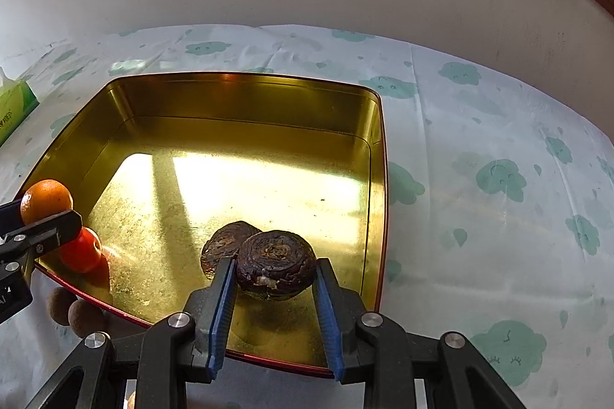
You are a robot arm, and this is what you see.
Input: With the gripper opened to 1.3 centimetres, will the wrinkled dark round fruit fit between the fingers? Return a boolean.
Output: False
